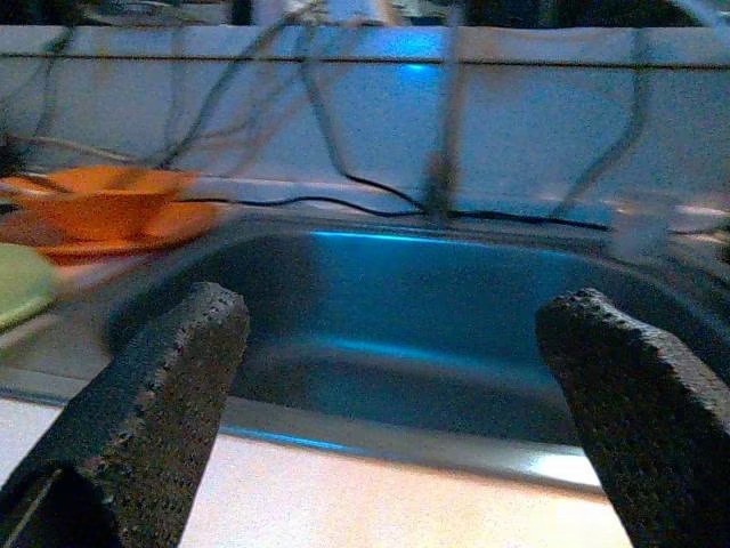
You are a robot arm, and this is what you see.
Point <325, 488> and the wall at pixel <365, 103> sit about 19.8 inches from each other.
Going straight from point <613, 118> to point <187, 387> covers 23.6 inches.
The camera sees point <325, 488> at a depth of 7.2 inches.
From the viewpoint of this photo, point <691, 424> is 2.5 inches away.
The z-distance from the camera to point <554, 258> is 19.9 inches.
The distance separating point <663, 223> and point <554, 258> is roughly 4.3 inches.
The wall at pixel <365, 103> sits 23.0 inches from the camera.
Of point <187, 387> and point <253, 144>, the lower depth value goes to point <187, 387>.
